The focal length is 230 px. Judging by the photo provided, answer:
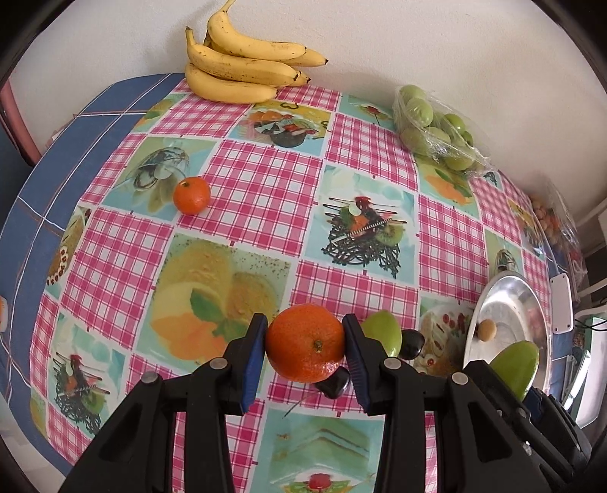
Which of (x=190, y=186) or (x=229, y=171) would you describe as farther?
(x=229, y=171)

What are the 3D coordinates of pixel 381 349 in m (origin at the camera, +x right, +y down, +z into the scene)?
(0.033, 0.037, 0.087)

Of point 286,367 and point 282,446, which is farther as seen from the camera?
point 282,446

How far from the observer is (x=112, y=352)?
14.5cm

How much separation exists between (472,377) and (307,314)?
0.331 feet

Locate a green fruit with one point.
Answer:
(383,336)

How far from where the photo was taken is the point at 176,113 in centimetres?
25.9

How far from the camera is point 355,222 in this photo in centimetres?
22.9

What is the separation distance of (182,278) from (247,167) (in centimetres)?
13.4

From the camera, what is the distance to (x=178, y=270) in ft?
0.605

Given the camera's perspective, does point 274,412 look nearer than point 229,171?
Yes

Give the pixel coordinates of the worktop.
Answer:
[266, 190]

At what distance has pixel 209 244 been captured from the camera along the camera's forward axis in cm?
19.8

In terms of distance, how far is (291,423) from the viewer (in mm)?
154

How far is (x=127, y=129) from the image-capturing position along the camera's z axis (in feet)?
0.786

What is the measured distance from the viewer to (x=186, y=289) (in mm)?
180

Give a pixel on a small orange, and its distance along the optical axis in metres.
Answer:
(192, 195), 0.185 metres

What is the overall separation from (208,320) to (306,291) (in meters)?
0.086

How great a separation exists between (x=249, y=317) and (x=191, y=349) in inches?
2.22

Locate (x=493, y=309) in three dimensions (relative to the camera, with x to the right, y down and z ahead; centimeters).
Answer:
(24.3, 6.2, 21.8)
